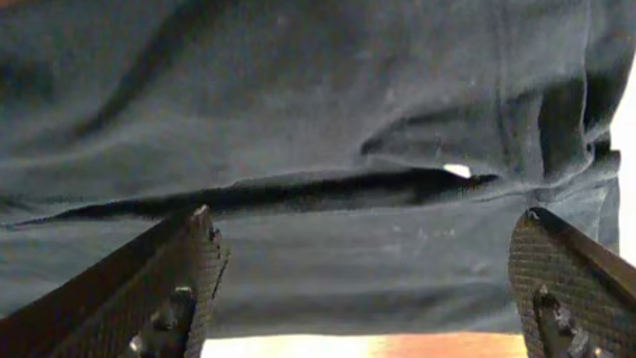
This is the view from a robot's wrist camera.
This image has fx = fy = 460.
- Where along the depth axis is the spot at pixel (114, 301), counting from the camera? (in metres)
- roughly 0.069 m
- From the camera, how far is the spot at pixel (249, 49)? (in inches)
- roughly 5.6 in
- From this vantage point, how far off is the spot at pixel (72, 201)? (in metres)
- roughly 0.215 m
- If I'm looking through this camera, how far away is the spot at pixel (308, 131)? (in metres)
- roughly 0.153 m
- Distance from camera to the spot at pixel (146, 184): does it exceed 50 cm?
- no
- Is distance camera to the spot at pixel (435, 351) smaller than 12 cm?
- no
